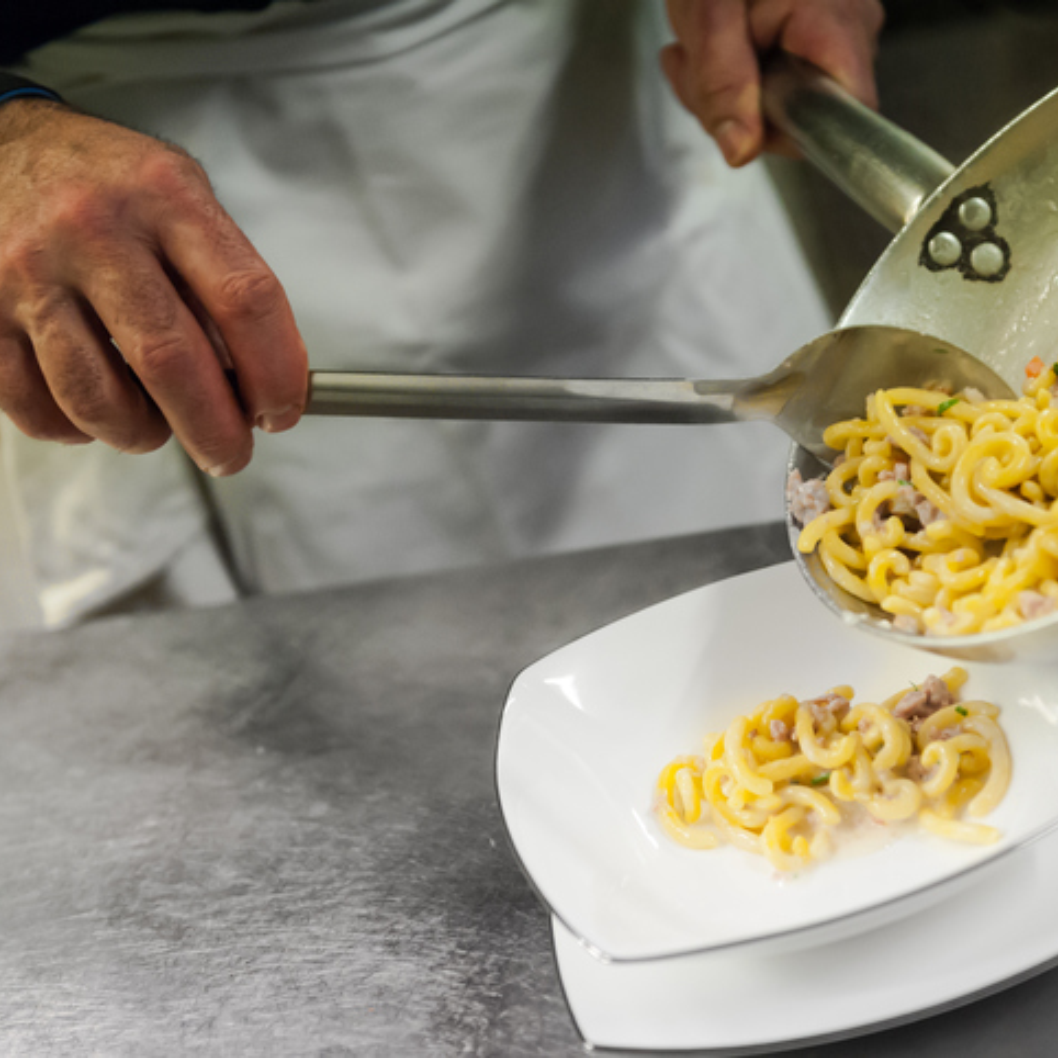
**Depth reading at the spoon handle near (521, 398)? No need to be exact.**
From the viewpoint of this photo, the spoon handle near (521, 398) is 24 inches away.

